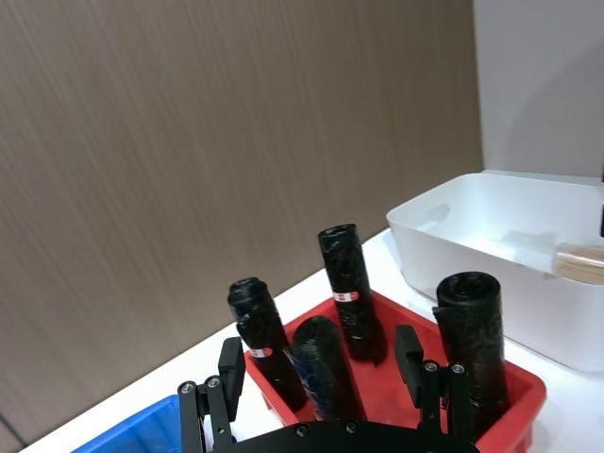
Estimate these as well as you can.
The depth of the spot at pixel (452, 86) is 0.794 meters.
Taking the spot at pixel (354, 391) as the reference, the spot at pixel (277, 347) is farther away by 0.090 meters.
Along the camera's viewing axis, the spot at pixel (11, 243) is 0.425 meters out.
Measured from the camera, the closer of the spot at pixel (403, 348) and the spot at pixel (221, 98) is the spot at pixel (403, 348).
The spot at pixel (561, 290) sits 0.334 meters from the camera.
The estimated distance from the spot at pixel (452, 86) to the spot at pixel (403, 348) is 0.769 meters.
